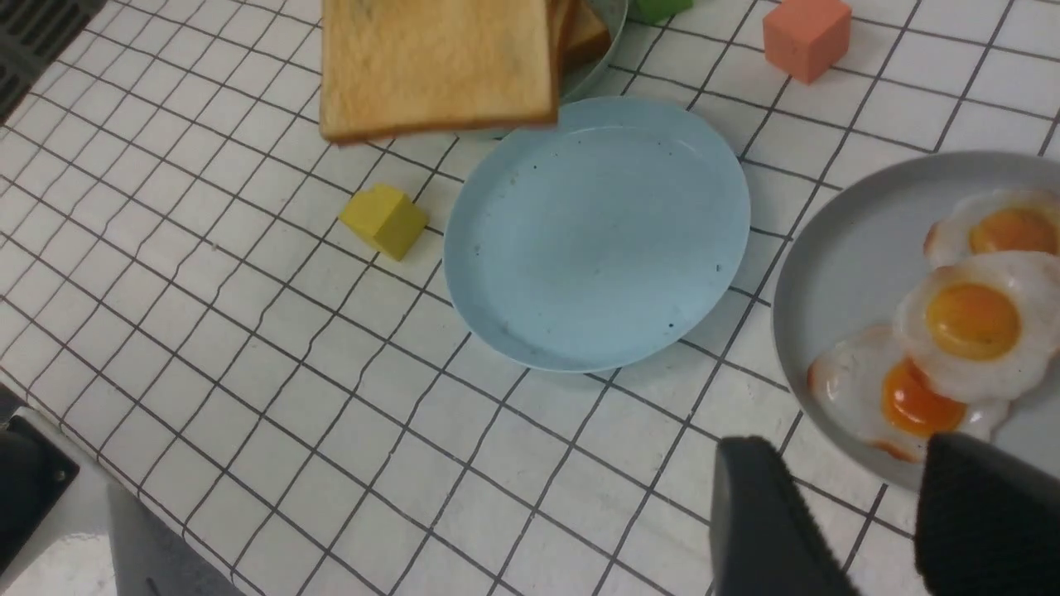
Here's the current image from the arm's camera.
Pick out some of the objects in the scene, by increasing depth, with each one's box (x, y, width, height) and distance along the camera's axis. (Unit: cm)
1. toast slice: [320, 0, 238, 144]; 35.1 cm
2. fried egg: [894, 252, 166, 151]; 35.2 cm
3. fried egg: [807, 325, 202, 137]; 36.9 cm
4. fried egg: [923, 190, 137, 77]; 37.8 cm
5. gray plate: [773, 151, 287, 339]; 40.2 cm
6. orange cube: [763, 0, 89, 84]; 43.6 cm
7. light blue plate: [444, 98, 305, 274]; 46.1 cm
8. yellow block: [339, 184, 89, 77]; 48.2 cm
9. toast slice: [561, 0, 51, 74]; 51.0 cm

